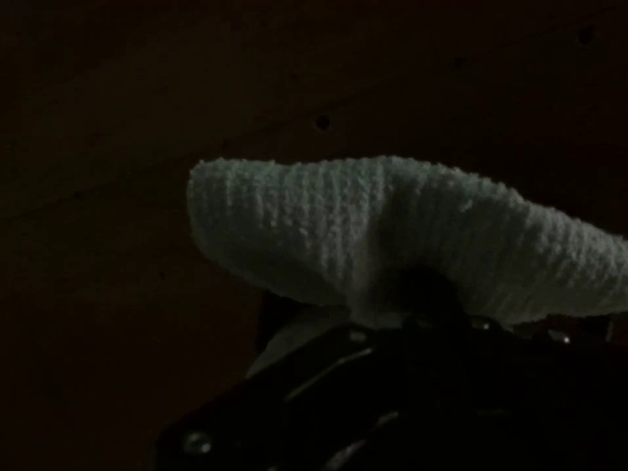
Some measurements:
1. Where along the depth axis is pixel (x=618, y=179), counting from the camera (cm)? Return JSON.
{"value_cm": 27.3}
2. Of the two, pixel (x=423, y=62) and pixel (x=122, y=381), which is closest to the camera? Return JSON.
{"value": "pixel (x=423, y=62)"}
3. Find the depth of pixel (x=473, y=322). Answer in cm. Return JSON.
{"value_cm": 12.7}
4. Could you estimate how far pixel (x=362, y=23) is from the camera (cm)? Return JSON.
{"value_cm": 28.8}
5. please estimate depth for pixel (x=560, y=101)
Answer in cm. Return JSON.
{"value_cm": 27.1}
6. What depth does the camera see pixel (x=155, y=152) at (cm)? Return JSON.
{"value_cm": 34.6}
